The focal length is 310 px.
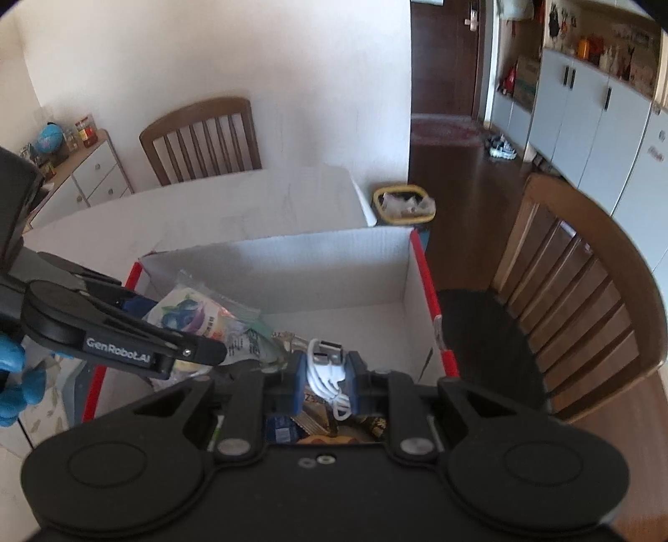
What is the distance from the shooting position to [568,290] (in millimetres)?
498

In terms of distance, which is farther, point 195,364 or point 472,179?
point 472,179

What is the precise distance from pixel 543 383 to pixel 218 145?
1.326 meters

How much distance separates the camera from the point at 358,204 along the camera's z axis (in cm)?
47.3

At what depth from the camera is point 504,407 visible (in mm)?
67

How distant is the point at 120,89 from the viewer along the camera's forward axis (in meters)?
0.864

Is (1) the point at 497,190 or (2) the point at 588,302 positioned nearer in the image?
(2) the point at 588,302

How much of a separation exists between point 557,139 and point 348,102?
1.555 meters

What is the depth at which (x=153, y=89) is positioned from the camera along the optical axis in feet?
2.958

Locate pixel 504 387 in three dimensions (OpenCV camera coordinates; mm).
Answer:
(374, 216, 554)

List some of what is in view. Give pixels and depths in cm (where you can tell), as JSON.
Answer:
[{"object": "coiled white USB cable", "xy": [327, 371]}, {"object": "yellow-rimmed bin", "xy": [403, 204], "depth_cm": 121.2}, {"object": "wooden chair", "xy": [584, 300]}]

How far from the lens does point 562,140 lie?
4.705 ft

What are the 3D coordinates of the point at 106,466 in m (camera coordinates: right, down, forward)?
(-0.043, 0.035, 0.041)

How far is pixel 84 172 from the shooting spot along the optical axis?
887mm

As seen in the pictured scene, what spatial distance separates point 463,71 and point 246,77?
2294mm

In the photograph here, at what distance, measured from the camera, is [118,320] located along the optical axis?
0.128 m

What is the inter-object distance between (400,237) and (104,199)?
1.311 metres

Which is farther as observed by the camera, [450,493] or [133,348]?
[133,348]
